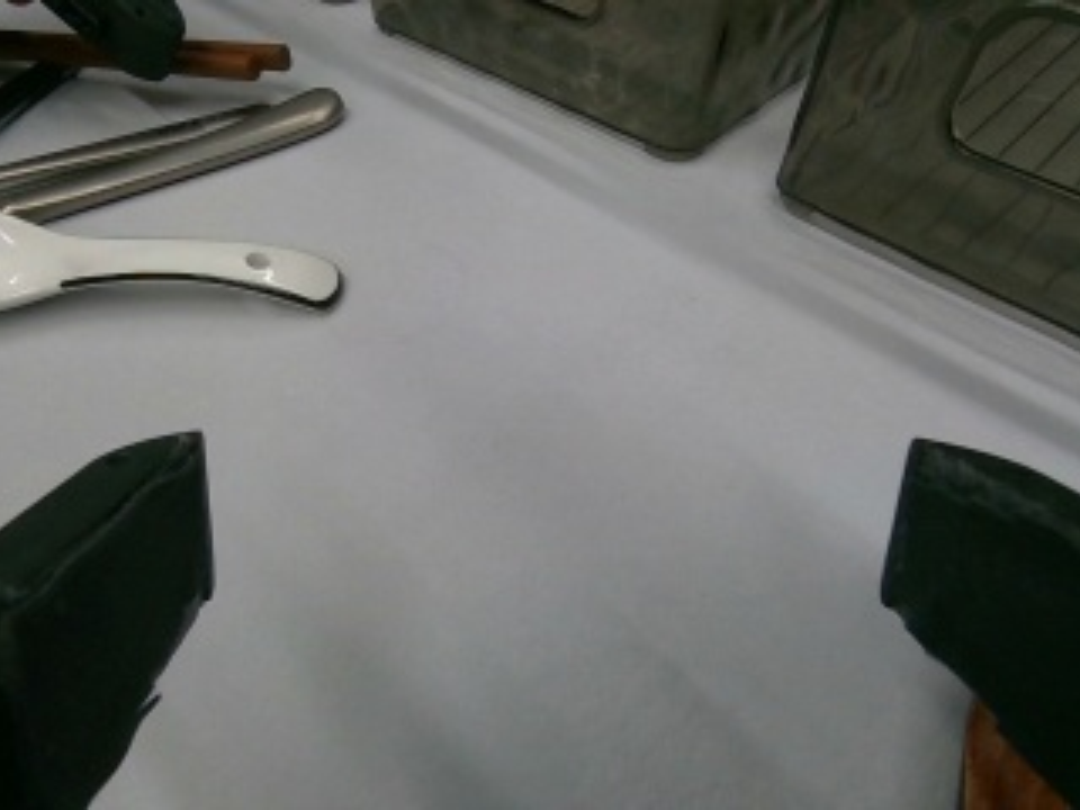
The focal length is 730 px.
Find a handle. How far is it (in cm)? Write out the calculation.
Pixel: (285, 275)
Edge pixels: (70, 260), (340, 279)
Size in the image = √((340 − 70)² + (279 − 260)²) = 271 px
Real size ≈ 6.8 cm
Depth = focal length × real size ÷ size in the image = 730 × 6.8 ÷ 271 = 18.3 cm
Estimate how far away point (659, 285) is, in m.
0.185
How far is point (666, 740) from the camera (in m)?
0.119
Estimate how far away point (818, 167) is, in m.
0.186
